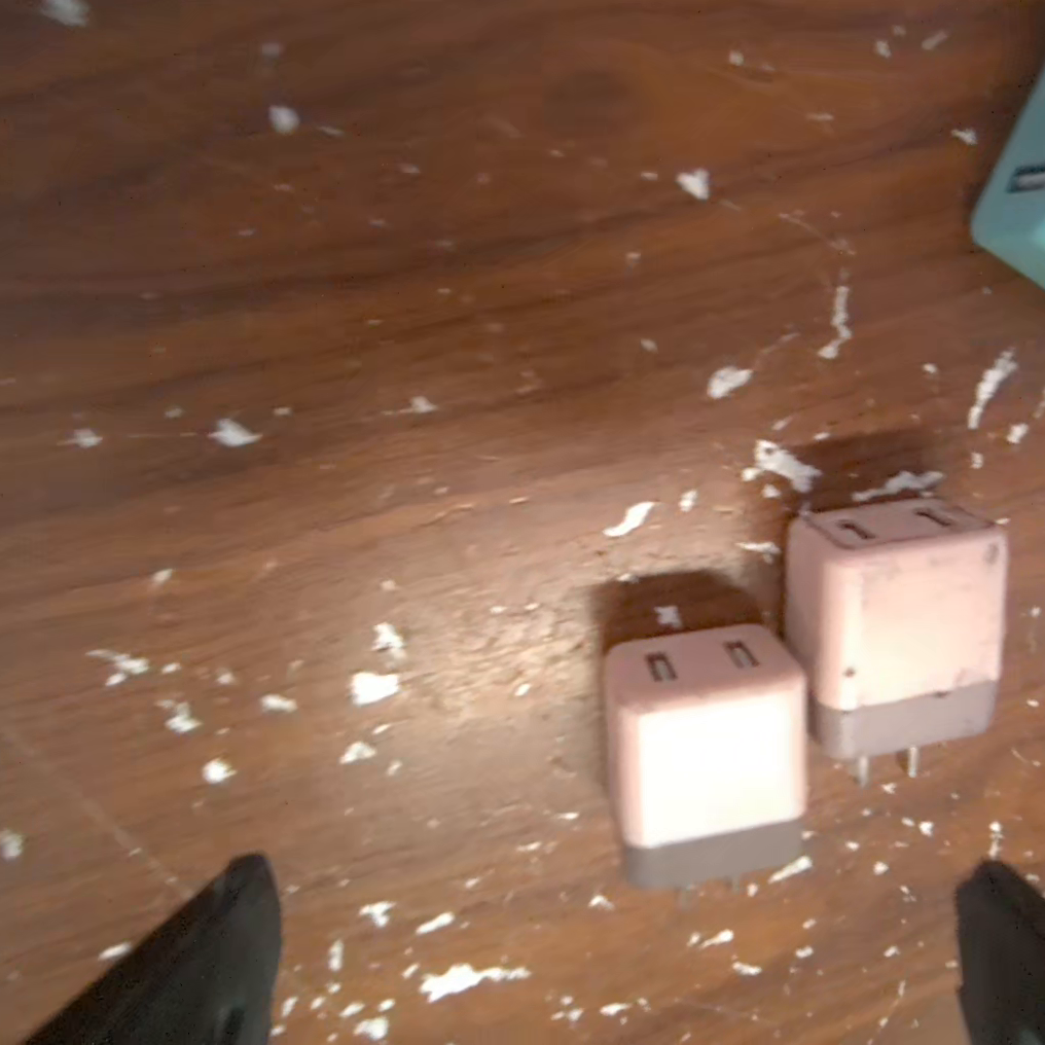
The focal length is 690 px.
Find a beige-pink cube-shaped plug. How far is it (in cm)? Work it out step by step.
Position in the image: (707, 695)
Endpoints: (608, 761), (805, 750)
Apparent size = √((805 - 608)² + (761 - 750)²) = 197 px
Physical size ≈ 4.2 cm
Depth = focal length · physical size / apparent size = 690 · 4.2 / 197 = 14.7 cm
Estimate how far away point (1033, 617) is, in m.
0.187
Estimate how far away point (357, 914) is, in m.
0.167
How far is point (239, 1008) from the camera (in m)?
0.082
